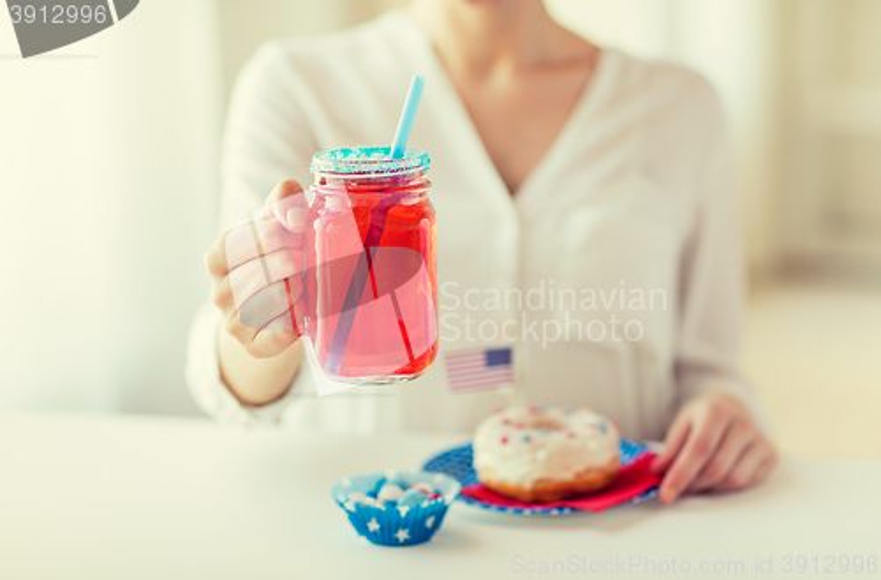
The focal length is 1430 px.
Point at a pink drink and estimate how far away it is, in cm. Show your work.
Position in the image: (372, 267)
Endpoints: (369, 148), (374, 381)
Span in pixels = sqrt((374 - 369)**2 + (381 - 148)**2) = 233 px
Real span ~ 12.4 cm
Distance = focal length * real span / span in pixels = 1430 * 12.4 / 233 = 76.1 cm
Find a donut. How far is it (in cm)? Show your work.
Position in the image: (545, 453)
Endpoints: (474, 453), (617, 452)
Span in pixels = sqrt((617 - 474)**2 + (453 - 452)**2) = 143 px
Real span ~ 9.6 cm
Distance = focal length * real span / span in pixels = 1430 * 9.6 / 143 = 96.0 cm
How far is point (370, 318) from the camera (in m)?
0.764
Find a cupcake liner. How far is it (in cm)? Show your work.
Position in the image: (397, 513)
Endpoints: (340, 506), (448, 506)
Span in pixels = 448 - 340 = 108 px
Real span ~ 6.7 cm
Distance = focal length * real span / span in pixels = 1430 * 6.7 / 108 = 88.7 cm
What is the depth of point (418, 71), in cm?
118.3
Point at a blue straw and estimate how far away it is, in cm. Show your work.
Position in the image: (407, 117)
Endpoints: (395, 157), (420, 76)
Span in pixels = sqrt((420 - 395)**2 + (157 - 76)**2) = 85 px
Real span ~ 4.5 cm
Distance = focal length * real span / span in pixels = 1430 * 4.5 / 85 = 75.7 cm
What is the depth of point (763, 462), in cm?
98.8
